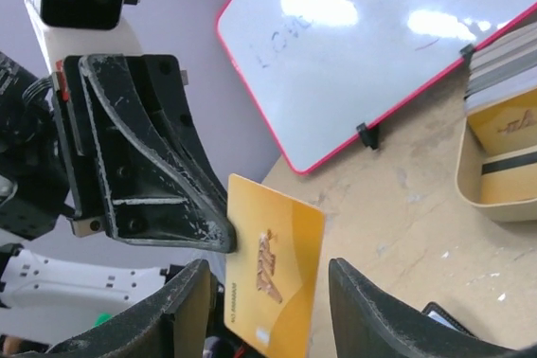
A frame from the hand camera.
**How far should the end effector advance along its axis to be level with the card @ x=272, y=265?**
1.6 cm

